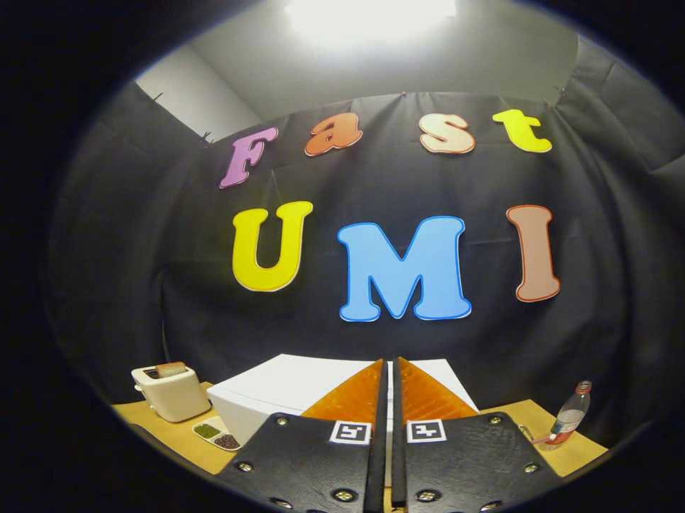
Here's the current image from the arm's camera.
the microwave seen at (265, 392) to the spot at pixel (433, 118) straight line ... 100.1cm
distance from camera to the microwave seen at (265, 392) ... 30.1cm
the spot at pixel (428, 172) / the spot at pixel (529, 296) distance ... 48.4cm
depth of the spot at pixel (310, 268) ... 63.7cm
